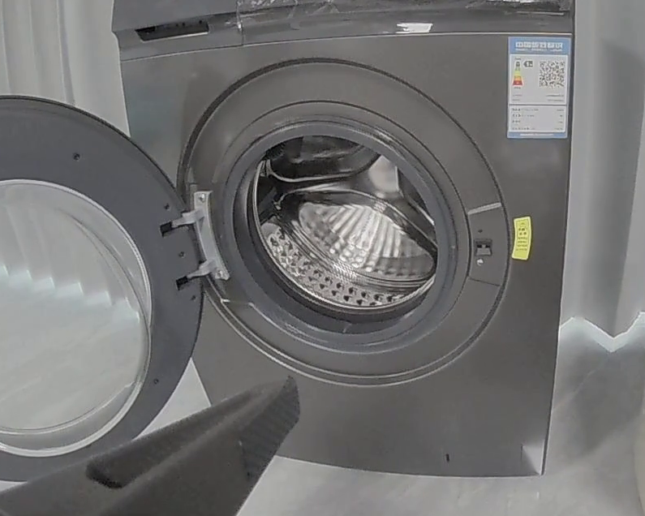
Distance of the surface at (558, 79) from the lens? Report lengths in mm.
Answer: 360
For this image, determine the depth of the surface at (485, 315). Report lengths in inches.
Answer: 20.7
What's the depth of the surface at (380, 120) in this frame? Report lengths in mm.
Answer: 463
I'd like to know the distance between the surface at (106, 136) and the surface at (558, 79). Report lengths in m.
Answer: 0.519
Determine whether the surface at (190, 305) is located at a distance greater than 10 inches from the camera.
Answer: yes
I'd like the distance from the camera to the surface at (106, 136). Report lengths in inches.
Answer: 19.6
